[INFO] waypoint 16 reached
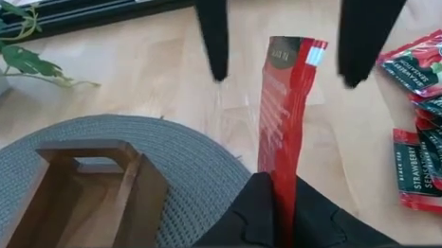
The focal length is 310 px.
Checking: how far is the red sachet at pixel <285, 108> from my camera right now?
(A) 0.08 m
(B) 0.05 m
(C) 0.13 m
A

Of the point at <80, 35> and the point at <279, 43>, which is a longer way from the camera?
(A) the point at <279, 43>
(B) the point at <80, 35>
B

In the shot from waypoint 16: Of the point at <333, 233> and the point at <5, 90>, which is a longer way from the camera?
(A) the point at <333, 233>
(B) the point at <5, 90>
B

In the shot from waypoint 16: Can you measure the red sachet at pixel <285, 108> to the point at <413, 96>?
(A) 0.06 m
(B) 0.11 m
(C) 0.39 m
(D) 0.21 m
D

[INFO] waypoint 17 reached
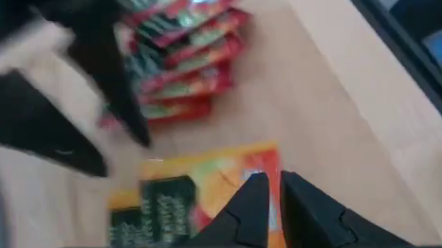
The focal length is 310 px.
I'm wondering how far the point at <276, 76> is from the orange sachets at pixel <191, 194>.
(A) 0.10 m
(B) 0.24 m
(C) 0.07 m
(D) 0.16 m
A

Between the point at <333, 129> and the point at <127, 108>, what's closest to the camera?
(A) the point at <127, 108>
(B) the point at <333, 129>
A

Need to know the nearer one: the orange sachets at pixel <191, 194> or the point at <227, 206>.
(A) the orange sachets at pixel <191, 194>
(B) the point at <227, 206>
B

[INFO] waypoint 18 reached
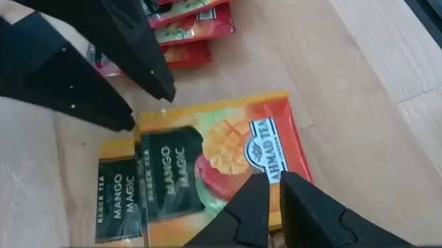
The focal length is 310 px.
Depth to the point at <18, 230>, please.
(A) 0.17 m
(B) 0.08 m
A

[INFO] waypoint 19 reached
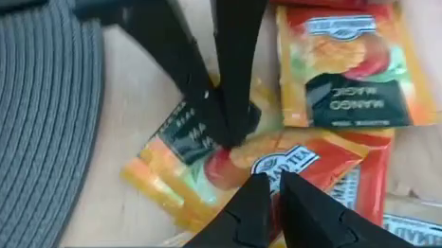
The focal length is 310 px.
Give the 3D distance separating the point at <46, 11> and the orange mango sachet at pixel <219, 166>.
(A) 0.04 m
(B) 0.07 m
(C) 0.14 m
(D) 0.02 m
C

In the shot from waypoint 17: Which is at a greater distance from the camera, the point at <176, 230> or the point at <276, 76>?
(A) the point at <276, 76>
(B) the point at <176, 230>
A

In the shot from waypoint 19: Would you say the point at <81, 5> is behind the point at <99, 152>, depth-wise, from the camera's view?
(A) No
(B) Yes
A

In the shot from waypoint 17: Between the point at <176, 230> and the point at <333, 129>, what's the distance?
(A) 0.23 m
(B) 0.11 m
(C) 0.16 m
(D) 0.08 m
B

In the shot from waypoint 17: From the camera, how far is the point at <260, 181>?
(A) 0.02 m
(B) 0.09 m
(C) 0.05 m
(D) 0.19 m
B

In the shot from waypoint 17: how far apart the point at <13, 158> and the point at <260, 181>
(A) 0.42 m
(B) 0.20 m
B

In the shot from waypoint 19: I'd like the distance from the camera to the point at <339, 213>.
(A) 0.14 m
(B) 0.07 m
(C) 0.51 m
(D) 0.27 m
B

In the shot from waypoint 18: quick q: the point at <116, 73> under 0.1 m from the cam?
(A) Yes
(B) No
B

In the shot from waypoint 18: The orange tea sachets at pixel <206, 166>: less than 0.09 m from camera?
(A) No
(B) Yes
A

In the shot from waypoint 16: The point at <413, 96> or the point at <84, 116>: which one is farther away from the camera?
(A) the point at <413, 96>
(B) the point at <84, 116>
B

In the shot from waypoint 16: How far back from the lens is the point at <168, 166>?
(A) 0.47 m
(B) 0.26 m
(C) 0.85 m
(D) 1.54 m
B

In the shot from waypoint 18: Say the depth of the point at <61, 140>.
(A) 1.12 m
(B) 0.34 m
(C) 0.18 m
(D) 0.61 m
C

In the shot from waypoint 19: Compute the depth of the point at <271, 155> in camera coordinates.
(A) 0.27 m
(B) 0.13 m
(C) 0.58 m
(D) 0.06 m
B

